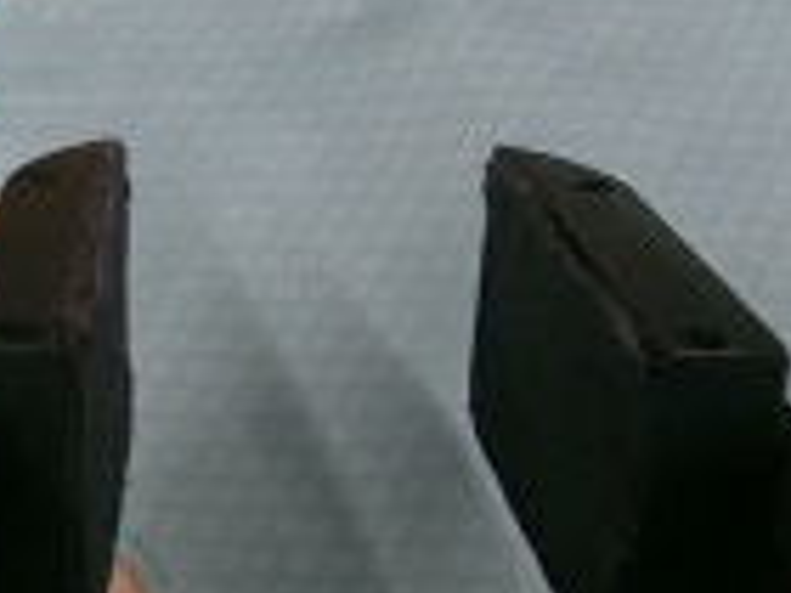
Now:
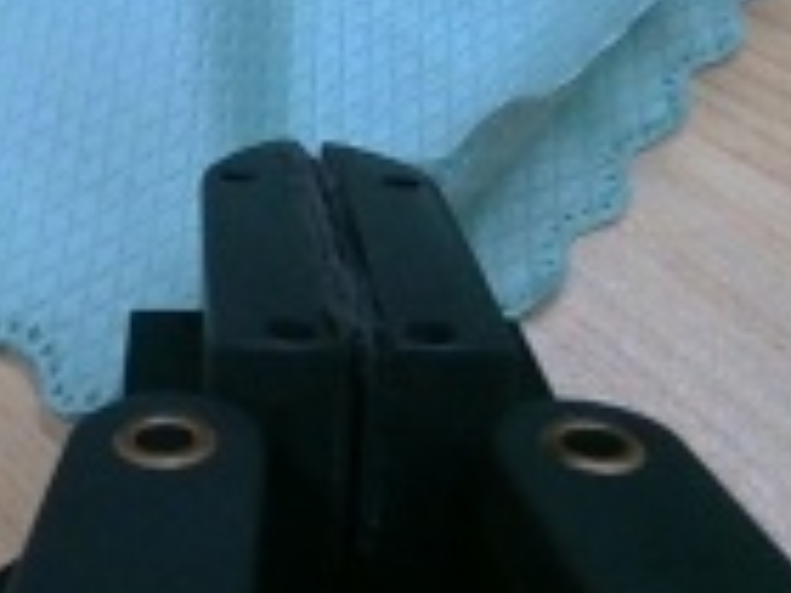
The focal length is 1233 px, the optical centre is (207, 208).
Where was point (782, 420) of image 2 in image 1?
out of view
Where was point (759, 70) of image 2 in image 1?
out of view
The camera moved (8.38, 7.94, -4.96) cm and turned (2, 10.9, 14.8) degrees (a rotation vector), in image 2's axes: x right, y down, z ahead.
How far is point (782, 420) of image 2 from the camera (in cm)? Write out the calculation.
Match in image 1: out of view, so can't triangulate
Depth ≈ 11.5 cm
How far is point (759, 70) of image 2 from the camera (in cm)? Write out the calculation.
Match in image 1: out of view, so can't triangulate
Depth ≈ 13.7 cm
